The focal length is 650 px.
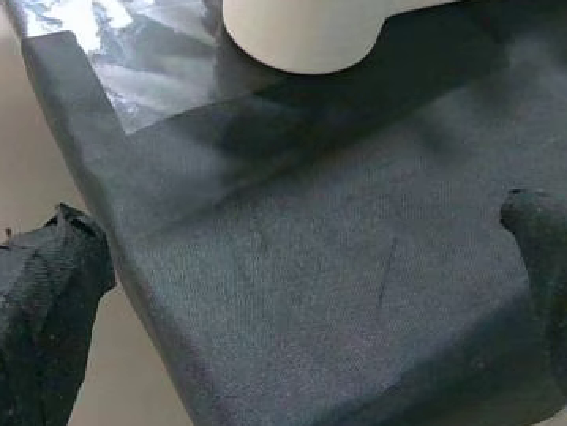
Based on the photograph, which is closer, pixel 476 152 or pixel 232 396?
pixel 232 396

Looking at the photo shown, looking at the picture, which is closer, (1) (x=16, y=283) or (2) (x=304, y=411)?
(1) (x=16, y=283)

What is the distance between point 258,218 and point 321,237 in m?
0.020

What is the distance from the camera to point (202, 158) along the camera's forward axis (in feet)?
0.664

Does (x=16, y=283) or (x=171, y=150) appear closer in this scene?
(x=16, y=283)

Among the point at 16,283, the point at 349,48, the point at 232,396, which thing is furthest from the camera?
the point at 349,48

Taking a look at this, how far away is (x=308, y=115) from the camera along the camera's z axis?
0.219 m

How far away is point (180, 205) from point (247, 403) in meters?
0.061

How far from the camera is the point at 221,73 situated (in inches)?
8.73

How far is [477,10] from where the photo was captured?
261mm

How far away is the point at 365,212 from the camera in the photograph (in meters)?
0.202

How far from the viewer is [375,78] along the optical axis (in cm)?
23.2

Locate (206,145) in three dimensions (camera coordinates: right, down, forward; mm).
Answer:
(-25, -22, 205)

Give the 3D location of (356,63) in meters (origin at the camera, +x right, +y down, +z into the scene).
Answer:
(0.026, -0.054, 0.231)

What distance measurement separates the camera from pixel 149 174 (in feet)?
0.641

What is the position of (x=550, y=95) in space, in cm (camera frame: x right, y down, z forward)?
(10.0, -4.4, 24.1)

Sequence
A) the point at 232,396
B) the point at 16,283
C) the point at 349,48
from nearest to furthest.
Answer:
1. the point at 16,283
2. the point at 232,396
3. the point at 349,48

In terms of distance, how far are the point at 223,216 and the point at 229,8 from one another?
0.251 ft

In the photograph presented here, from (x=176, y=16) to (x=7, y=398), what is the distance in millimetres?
188

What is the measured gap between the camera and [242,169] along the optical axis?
203 mm

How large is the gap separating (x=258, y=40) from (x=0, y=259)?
0.490 feet

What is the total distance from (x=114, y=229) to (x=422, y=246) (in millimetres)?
92

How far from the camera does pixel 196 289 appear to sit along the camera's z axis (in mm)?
179
